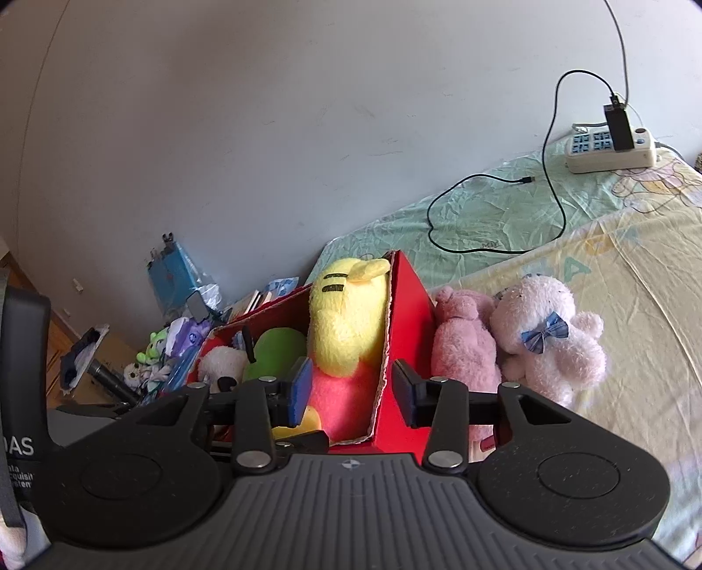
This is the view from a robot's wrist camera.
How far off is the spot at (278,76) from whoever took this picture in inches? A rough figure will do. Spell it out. Twenty-two inches.
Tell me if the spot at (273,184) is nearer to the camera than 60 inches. Yes.
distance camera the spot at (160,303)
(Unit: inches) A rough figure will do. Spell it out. Forty inches.
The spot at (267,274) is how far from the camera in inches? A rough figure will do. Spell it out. Thirty-six inches.
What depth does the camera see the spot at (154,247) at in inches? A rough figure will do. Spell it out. Thirty-eight inches.
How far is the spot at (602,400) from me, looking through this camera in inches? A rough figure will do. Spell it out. Eight inches.
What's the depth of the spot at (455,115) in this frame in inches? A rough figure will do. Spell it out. Twenty-two inches.
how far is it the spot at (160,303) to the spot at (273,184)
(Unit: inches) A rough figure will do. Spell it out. Twenty-five inches.
